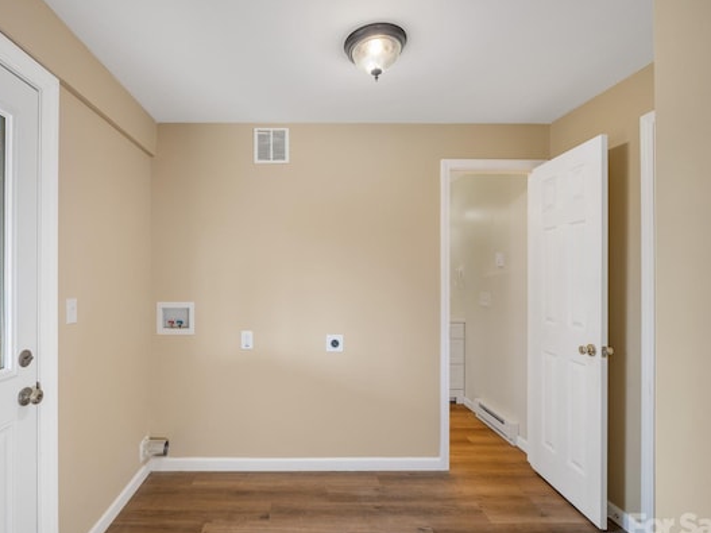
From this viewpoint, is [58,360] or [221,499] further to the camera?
[221,499]

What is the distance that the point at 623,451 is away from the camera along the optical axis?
2.17 meters

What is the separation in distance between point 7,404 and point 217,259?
1450 millimetres

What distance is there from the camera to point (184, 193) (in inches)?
103

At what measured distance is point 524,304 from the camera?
308 centimetres

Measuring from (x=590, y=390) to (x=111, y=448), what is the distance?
8.85 feet

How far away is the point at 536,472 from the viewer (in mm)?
2696

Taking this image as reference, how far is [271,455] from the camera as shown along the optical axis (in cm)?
262

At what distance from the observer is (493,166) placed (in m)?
2.77

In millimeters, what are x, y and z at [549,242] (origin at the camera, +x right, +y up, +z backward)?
(1265, 158, -2533)

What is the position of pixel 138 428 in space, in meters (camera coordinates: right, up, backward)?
(-1.43, -1.07, -2.39)

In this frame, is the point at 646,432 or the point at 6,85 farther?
the point at 646,432

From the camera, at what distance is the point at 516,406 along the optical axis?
3164 millimetres

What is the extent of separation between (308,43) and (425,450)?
2.63 m

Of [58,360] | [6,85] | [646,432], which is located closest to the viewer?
[6,85]

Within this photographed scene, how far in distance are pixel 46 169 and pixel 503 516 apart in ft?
9.52

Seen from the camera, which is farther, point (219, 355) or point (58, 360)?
point (219, 355)

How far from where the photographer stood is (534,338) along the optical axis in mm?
2687

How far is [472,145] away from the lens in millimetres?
2769

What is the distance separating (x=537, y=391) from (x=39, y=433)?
111 inches

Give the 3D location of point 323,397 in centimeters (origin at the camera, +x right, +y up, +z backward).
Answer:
(-24, -93, -266)

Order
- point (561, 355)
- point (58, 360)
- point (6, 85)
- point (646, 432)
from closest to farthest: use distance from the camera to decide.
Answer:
point (6, 85), point (58, 360), point (646, 432), point (561, 355)

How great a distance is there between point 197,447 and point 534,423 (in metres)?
2.37
